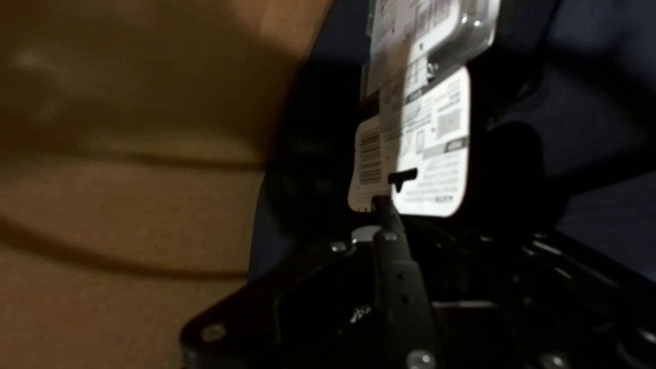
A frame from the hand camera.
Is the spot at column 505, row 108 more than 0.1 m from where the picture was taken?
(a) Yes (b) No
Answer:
(a)
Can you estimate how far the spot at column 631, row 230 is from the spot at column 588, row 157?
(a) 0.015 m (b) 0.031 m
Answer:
(b)
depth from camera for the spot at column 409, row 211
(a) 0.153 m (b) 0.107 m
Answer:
(a)
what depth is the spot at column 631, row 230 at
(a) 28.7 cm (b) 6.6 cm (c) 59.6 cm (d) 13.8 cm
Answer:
(d)
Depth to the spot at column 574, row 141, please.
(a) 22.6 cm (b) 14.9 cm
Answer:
(b)
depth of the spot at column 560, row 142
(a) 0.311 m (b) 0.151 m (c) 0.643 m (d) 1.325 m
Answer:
(b)
